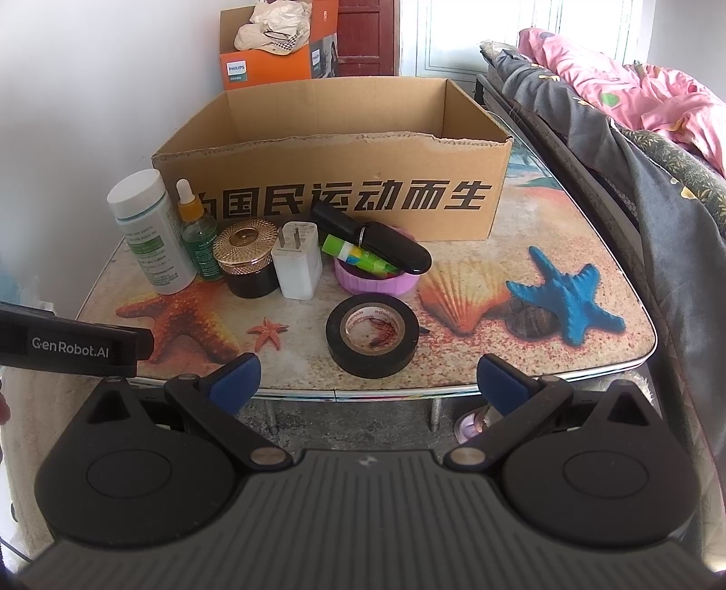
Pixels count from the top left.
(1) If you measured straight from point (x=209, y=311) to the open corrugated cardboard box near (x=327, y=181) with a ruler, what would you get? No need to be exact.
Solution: 148 mm
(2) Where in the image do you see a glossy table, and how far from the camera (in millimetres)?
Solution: (x=499, y=272), 297 mm
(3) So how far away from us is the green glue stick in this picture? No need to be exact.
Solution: 267 mm
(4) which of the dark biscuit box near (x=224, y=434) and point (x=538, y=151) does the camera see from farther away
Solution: I can't tell, because I don't see any dark biscuit box.
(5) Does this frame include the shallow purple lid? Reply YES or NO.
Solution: YES
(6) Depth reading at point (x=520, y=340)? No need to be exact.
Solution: 246 mm
